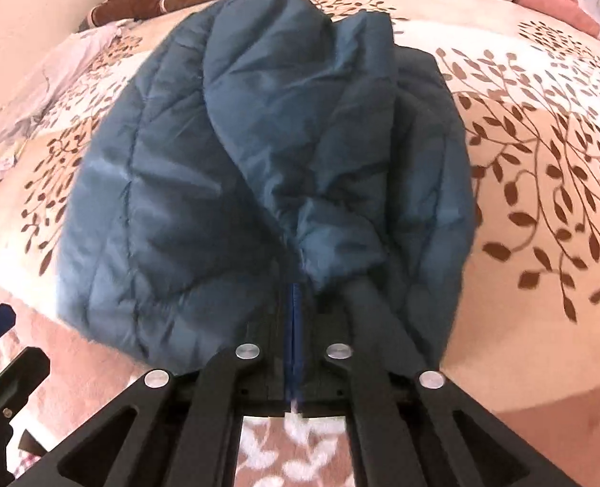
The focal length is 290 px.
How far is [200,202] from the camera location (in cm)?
13.0

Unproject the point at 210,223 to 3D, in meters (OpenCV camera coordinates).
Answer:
(-0.041, -0.009, 0.130)

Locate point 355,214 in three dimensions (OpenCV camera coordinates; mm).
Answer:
(24, -12, 127)

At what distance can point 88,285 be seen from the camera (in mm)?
134

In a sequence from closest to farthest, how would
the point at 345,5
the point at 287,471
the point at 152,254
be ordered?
the point at 152,254 → the point at 287,471 → the point at 345,5

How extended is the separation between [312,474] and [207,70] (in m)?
0.268

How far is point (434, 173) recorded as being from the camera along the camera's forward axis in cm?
14.3

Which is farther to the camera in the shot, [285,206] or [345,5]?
[345,5]

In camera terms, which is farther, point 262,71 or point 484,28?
point 484,28

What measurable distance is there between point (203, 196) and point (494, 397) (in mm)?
227

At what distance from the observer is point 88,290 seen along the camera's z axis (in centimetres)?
13.4

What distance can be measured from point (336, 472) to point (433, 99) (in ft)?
0.839

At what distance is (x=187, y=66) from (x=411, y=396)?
19.9cm

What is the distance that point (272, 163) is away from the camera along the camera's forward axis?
0.426 ft

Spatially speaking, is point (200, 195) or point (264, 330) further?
point (200, 195)

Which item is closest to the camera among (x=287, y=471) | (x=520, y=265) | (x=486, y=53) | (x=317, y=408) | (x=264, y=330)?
(x=317, y=408)

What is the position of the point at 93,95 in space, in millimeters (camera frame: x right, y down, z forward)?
(-443, -309, 457)

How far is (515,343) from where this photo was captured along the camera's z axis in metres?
0.168

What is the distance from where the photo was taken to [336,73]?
0.429 feet

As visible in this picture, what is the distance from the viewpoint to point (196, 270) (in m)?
0.127

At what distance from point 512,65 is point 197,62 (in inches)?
18.01

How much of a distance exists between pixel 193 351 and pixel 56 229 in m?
0.333

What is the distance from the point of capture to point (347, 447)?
0.162m
